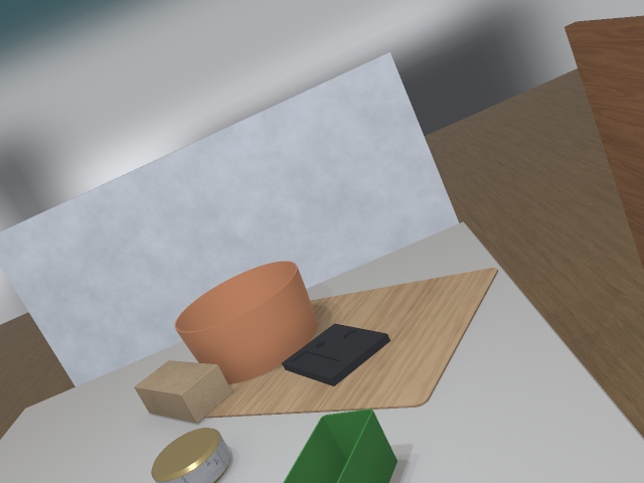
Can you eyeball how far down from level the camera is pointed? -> about 15 degrees
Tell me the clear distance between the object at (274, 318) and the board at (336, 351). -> about 1.8 centimeters
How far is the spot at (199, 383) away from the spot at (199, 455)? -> about 16.4 centimeters
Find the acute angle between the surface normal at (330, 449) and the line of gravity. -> about 90 degrees
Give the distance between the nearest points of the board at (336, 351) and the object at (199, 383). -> about 7.8 centimeters
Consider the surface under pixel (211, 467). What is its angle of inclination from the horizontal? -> about 90 degrees
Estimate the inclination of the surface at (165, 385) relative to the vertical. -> about 89 degrees
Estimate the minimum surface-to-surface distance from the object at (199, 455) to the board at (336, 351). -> about 13.6 centimeters
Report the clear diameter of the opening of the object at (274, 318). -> about 19.4 centimeters
